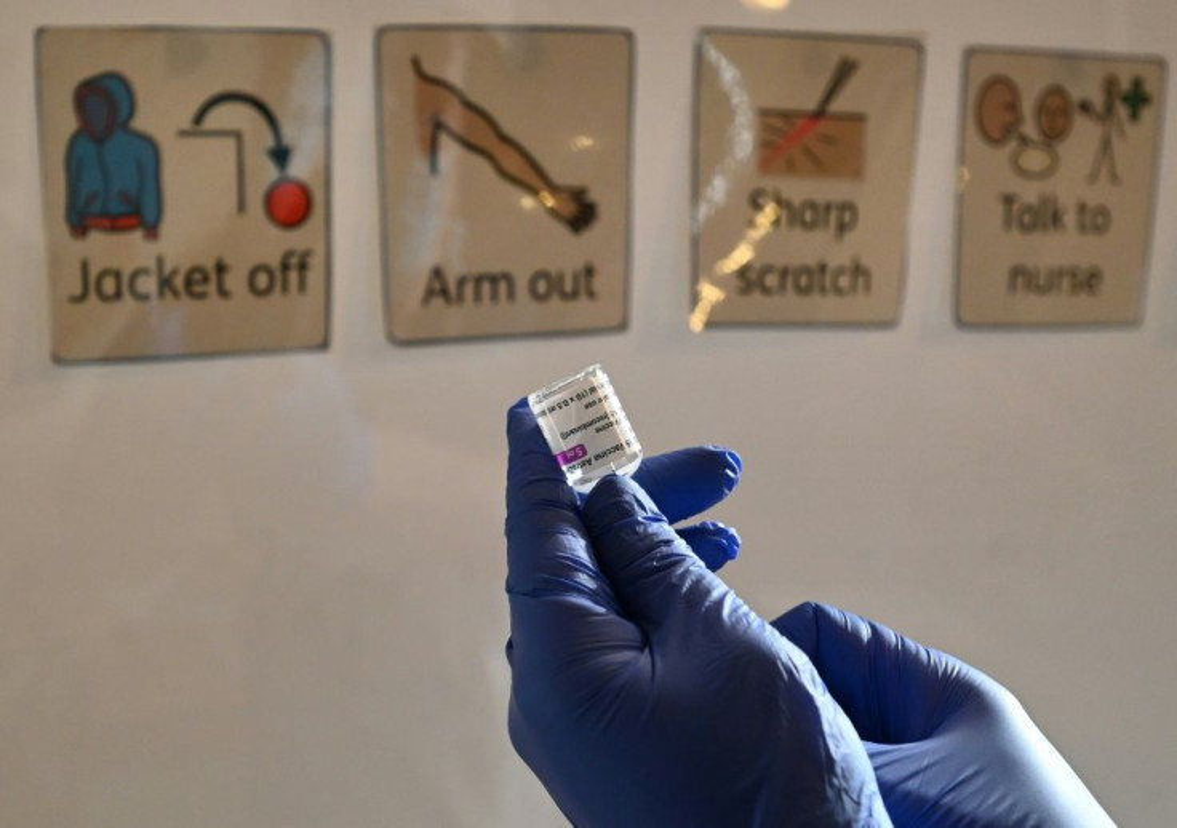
1. Camera-to-vaccine vial range? Measure in cm.
49.1 centimeters.
2. How wide is the vaccine vial, for grasping purposes? Measure in cm.
2.1 centimeters.
